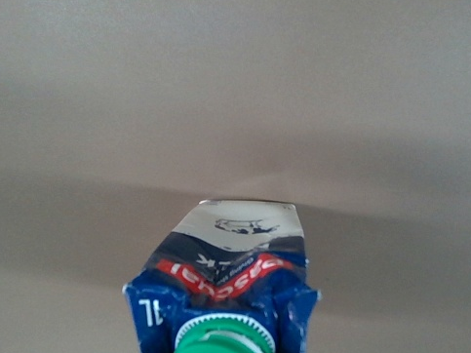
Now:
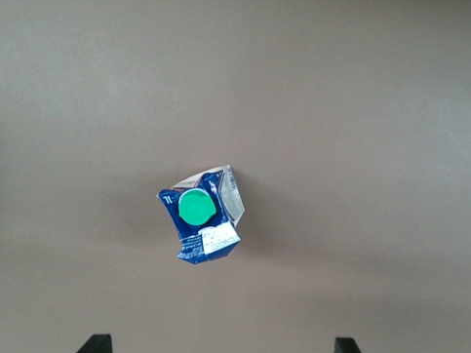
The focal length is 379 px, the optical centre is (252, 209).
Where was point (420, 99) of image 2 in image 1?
out of view
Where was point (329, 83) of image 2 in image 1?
out of view
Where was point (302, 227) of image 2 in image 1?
[414, 282]
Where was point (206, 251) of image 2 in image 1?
out of view
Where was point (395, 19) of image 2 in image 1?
out of view
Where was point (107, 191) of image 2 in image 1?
[68, 222]
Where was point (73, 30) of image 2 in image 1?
out of view
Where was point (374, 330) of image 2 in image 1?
out of view
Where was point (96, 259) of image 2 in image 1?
[62, 328]
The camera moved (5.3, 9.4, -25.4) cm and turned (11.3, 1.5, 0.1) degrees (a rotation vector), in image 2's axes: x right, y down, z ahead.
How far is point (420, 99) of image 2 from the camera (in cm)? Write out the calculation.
In image 1: out of view, so can't triangulate
Estimated depth ≈ 53.0 cm
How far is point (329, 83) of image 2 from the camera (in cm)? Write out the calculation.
In image 1: out of view, so can't triangulate
Estimated depth ≈ 52.5 cm
